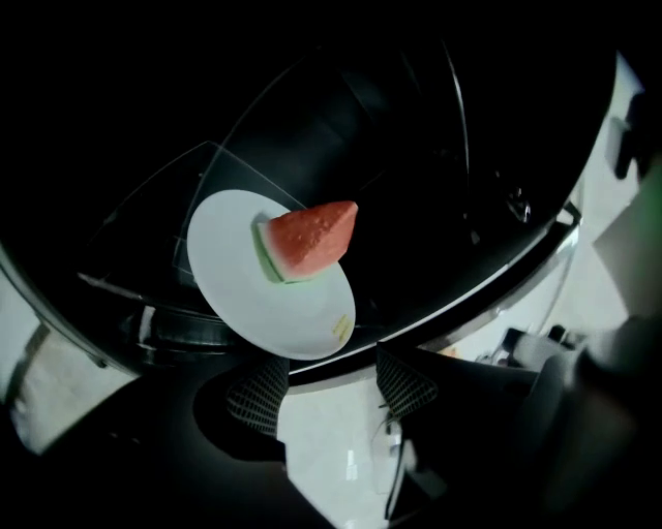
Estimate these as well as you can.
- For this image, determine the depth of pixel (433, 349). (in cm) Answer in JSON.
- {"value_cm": 20.4}
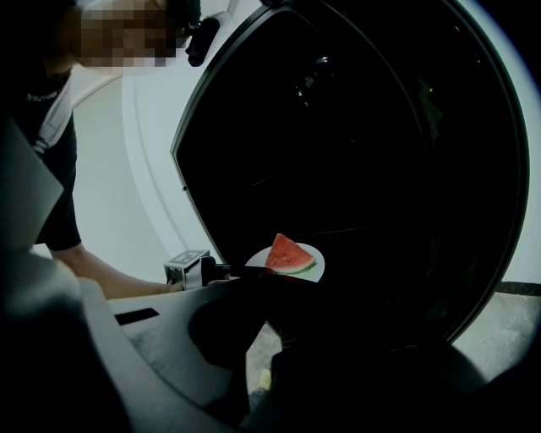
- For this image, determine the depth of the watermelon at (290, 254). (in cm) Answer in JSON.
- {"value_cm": 20.4}
